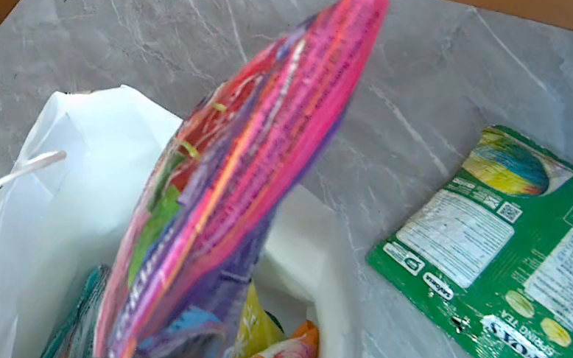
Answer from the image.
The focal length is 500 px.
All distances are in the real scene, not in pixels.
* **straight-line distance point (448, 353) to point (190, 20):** 39.0 cm
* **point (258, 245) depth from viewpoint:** 10.9 cm
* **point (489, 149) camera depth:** 50.2 cm
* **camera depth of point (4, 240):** 22.8 cm
